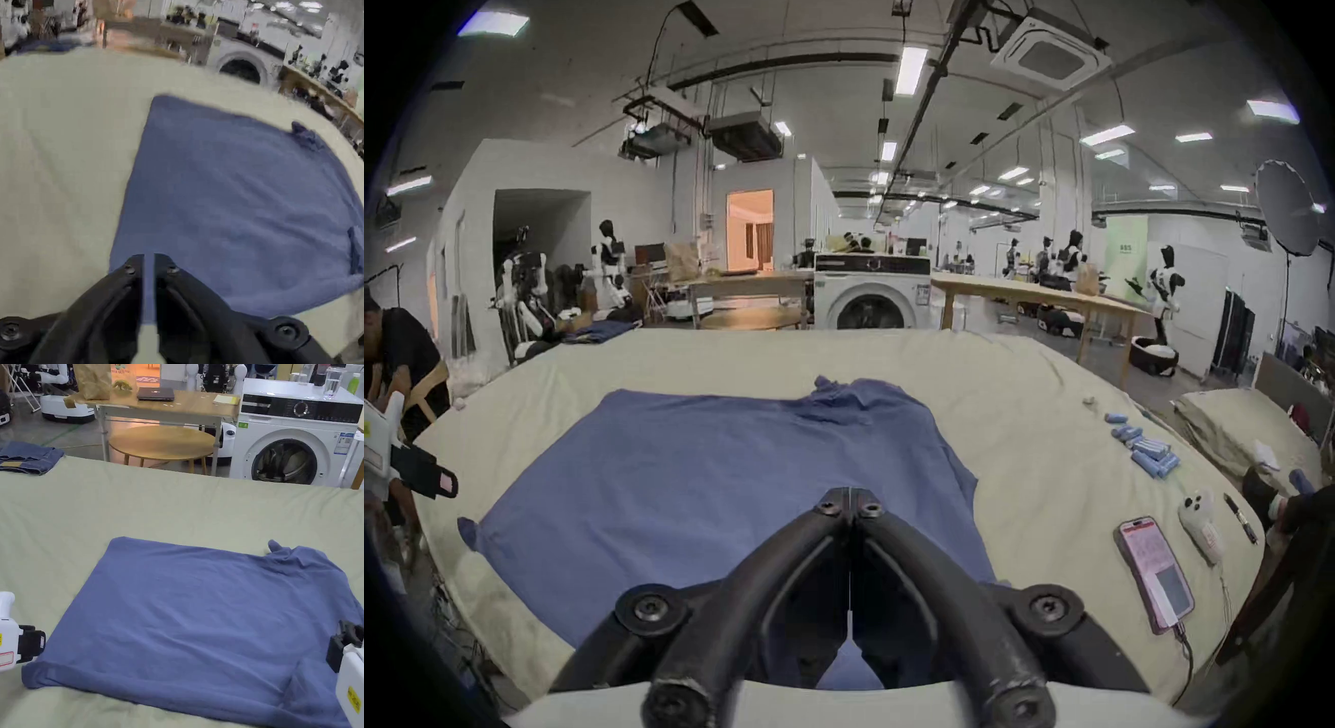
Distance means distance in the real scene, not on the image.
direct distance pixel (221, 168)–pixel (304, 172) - 254 millimeters
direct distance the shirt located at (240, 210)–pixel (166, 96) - 312 millimeters
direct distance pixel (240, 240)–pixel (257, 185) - 123 millimeters
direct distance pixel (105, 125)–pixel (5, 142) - 181 millimeters
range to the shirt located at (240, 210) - 267 millimeters
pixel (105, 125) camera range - 306 millimeters
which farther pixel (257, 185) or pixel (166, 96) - pixel (166, 96)
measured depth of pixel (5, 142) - 208 millimeters
